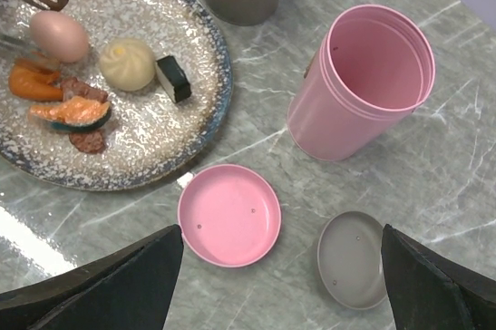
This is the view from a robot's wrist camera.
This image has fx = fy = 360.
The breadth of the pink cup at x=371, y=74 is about 10 centimeters.
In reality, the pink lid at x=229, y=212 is 11 centimeters wide.
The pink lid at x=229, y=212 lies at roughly 40 centimeters from the camera.
